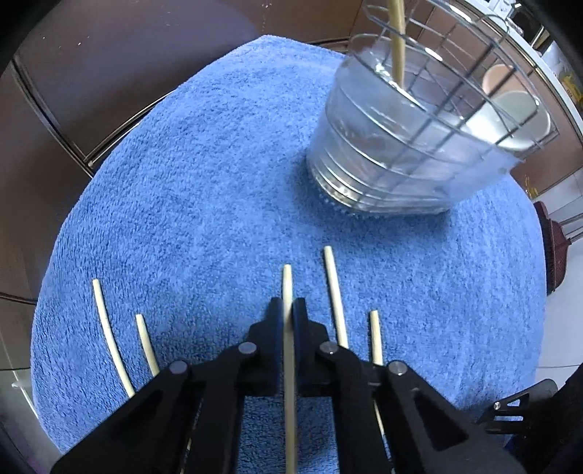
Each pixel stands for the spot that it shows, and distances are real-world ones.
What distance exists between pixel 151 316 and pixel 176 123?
0.142 m

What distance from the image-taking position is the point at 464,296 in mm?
138

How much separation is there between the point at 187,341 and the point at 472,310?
214mm

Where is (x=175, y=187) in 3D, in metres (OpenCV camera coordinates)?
(-0.072, -0.037, 0.127)

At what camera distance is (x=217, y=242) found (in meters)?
0.123

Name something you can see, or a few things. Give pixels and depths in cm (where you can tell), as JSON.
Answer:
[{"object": "blue towel", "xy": [204, 175], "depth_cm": 13.3}, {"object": "wire utensil basket", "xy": [418, 138]}, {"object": "chopstick", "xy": [287, 291], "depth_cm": 12.0}]

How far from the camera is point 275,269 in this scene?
0.124m

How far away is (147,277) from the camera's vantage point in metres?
0.110

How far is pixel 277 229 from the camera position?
13.1 cm

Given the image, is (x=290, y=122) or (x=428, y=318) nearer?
(x=428, y=318)

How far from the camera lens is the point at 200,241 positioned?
12.2cm

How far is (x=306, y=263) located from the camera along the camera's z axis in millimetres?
128

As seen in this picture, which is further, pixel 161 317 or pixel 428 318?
pixel 428 318

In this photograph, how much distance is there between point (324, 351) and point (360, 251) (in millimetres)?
74

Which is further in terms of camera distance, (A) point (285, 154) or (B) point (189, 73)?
(B) point (189, 73)

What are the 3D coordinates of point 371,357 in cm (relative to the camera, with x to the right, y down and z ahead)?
(5.0, 6.8, 11.8)

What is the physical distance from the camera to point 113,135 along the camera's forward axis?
0.556 ft

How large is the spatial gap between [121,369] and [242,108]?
206mm
